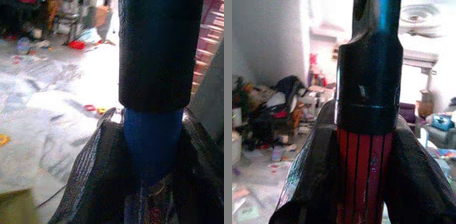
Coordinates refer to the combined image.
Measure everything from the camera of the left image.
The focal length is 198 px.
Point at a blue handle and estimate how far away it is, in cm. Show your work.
Location: (152, 141)
Opposite edges: (128, 146), (175, 148)
Size in pixels = sqrt((175 - 128)^2 + (148 - 146)^2) = 47 px
Physical size ≈ 1.6 cm
Depth = focal length * physical size / size in pixels = 198 * 1.6 / 47 = 6.7 cm
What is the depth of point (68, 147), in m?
1.05
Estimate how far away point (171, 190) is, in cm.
7.6
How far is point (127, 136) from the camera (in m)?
0.07
